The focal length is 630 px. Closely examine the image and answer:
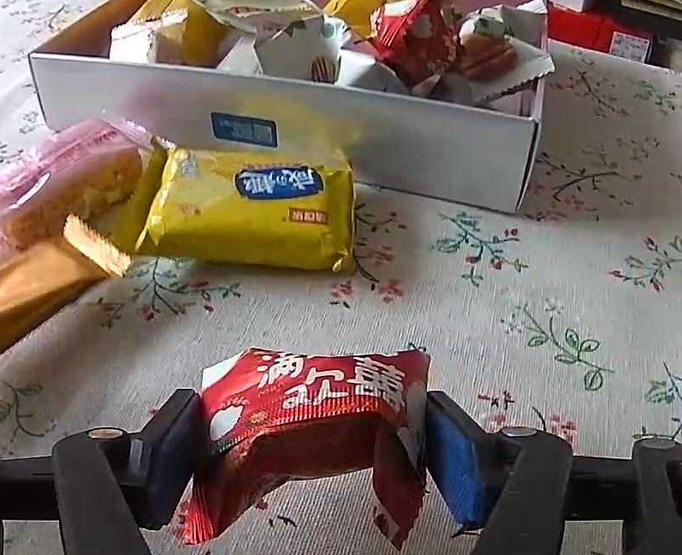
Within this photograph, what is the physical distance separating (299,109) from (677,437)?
0.19 metres

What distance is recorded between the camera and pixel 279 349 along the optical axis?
211 millimetres

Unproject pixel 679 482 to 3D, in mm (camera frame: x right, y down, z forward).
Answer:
(49, 30, 80)

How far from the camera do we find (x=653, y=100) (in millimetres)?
361

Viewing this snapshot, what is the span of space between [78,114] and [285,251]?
0.15 meters

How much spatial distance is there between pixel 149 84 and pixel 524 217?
0.585ft

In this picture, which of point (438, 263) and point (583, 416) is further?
point (438, 263)

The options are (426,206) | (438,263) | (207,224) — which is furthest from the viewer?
(426,206)

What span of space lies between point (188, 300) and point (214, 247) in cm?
2.1

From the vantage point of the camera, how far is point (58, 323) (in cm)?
21.6

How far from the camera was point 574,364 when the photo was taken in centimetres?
21.1

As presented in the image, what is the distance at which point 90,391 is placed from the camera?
0.635ft

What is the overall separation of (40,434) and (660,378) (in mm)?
211

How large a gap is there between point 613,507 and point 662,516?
0.02 meters

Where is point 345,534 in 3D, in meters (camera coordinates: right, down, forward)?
(0.002, 0.070, 0.165)

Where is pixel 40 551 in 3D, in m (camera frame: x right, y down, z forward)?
(-0.083, 0.077, 0.151)

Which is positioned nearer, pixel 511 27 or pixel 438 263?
pixel 438 263

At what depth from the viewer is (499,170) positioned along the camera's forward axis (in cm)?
25.3

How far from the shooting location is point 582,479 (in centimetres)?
8.7

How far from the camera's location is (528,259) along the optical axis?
0.817ft

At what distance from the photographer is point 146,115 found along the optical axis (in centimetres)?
28.5

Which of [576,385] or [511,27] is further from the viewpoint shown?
[511,27]

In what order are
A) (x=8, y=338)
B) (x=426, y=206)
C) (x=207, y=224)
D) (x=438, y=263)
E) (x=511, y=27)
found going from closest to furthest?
1. (x=8, y=338)
2. (x=207, y=224)
3. (x=438, y=263)
4. (x=426, y=206)
5. (x=511, y=27)
